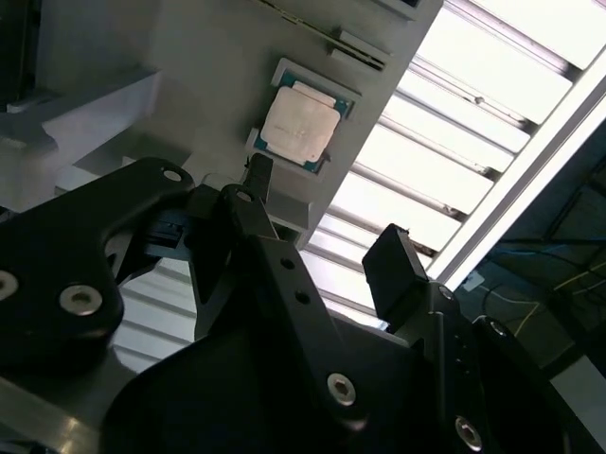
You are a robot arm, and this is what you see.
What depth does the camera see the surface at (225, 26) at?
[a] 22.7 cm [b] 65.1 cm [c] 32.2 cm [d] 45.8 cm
a
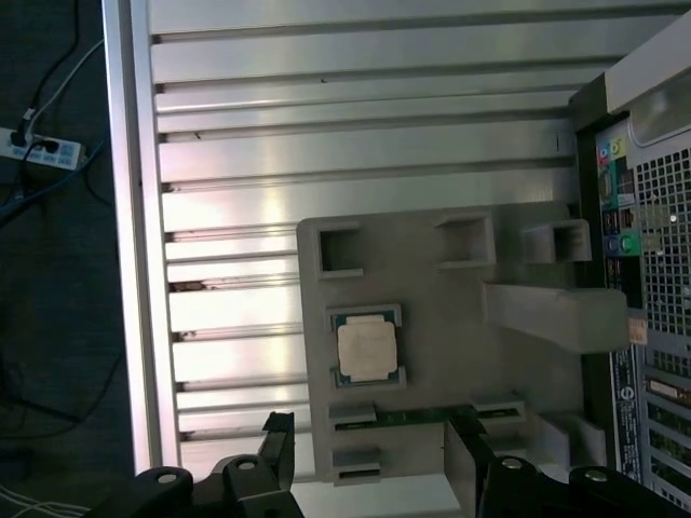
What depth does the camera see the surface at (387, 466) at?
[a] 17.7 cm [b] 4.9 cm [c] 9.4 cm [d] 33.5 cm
d
